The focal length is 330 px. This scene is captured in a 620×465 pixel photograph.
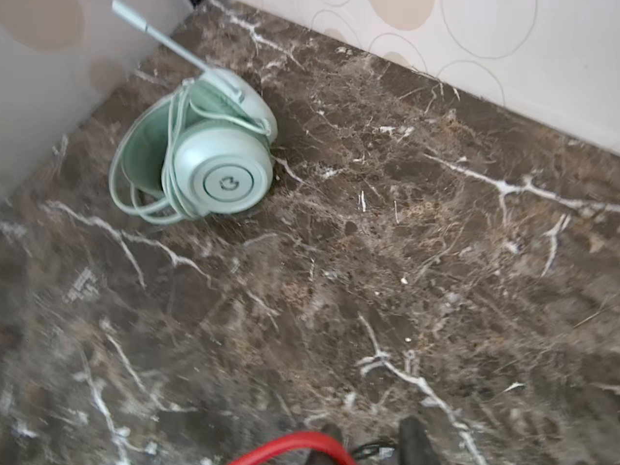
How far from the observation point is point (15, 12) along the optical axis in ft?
1.834

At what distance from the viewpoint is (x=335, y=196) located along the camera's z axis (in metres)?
0.400

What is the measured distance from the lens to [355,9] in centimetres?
44.8

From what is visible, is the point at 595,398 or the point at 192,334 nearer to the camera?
the point at 595,398

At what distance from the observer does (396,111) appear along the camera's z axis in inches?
16.54

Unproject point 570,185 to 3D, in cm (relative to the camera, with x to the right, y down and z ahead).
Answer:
(28.0, -4.8, 31.0)

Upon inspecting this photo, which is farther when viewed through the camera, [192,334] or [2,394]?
[2,394]

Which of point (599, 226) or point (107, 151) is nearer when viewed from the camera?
point (599, 226)

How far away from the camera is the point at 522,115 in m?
0.360

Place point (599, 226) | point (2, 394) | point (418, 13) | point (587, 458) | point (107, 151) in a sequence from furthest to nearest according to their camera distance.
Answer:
point (107, 151) → point (2, 394) → point (418, 13) → point (599, 226) → point (587, 458)

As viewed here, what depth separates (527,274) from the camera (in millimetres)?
292

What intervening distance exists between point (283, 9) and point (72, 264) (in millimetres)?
460

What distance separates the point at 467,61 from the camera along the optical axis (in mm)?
376

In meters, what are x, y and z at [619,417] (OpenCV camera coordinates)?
(0.259, 0.145, 0.225)

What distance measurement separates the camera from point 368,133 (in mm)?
420

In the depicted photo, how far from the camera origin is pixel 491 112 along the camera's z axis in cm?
37.4

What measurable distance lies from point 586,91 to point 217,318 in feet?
1.487

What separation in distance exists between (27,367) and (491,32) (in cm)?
63.4

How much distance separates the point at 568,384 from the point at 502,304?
83 mm

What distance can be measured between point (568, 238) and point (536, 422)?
0.557 feet

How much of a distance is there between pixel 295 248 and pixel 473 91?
0.291m

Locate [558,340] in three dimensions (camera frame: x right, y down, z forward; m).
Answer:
(0.228, 0.093, 0.261)

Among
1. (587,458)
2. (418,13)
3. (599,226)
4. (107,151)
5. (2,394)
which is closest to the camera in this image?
(587,458)
